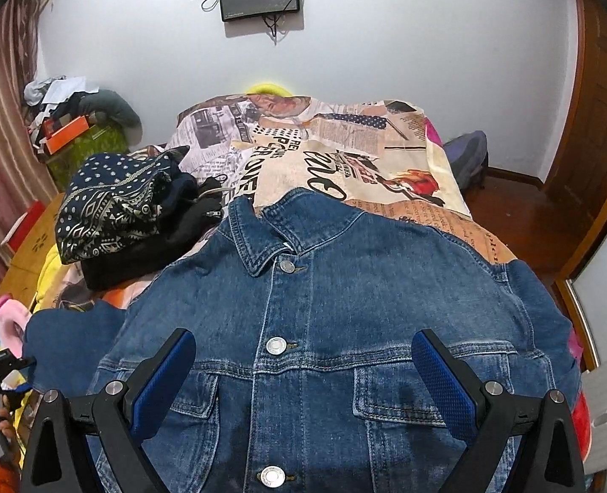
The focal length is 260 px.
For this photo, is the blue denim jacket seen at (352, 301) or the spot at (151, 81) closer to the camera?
The blue denim jacket seen at (352, 301)
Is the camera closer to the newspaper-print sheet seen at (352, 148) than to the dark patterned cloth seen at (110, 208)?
No
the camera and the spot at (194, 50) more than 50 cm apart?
Yes
